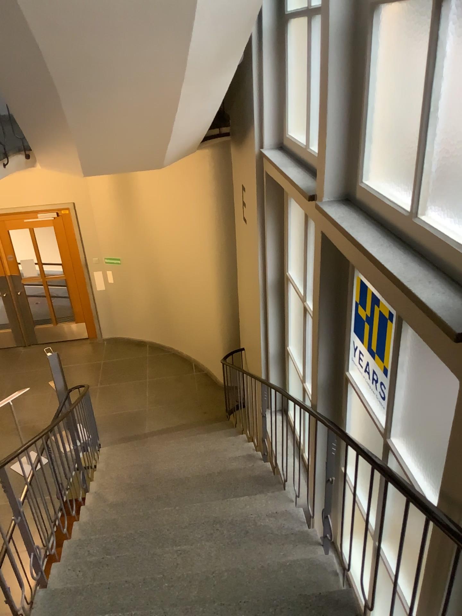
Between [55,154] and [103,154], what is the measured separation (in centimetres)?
42

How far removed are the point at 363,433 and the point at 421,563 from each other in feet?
3.60

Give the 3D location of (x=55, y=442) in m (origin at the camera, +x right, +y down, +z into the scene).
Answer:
(-1.19, 0.97, 3.47)

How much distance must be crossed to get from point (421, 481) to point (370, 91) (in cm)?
192

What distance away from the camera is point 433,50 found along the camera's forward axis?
6.34 ft

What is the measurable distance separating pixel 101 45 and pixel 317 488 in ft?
9.17

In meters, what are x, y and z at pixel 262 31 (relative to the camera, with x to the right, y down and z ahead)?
(0.26, -2.17, 4.10)

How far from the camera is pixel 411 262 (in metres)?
2.11

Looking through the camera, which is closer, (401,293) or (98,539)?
(401,293)

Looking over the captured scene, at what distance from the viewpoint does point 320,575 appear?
8.71ft

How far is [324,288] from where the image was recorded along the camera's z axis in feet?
10.8

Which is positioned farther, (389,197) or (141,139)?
(141,139)

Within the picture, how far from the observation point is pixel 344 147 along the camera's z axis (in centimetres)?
281

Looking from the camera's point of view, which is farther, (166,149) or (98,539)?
(166,149)

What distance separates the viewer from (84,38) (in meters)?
2.50

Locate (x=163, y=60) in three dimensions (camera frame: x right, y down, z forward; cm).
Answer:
(-37, -134, 283)

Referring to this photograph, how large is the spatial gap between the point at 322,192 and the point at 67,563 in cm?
265

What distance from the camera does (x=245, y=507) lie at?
3.69 metres

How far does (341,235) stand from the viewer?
2.57 m

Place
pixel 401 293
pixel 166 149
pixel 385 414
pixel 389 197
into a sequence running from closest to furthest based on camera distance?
pixel 401 293
pixel 389 197
pixel 385 414
pixel 166 149

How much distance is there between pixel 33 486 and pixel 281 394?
6.39 ft

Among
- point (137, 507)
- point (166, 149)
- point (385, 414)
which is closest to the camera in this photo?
point (385, 414)

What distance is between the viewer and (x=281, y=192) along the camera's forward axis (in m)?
4.45
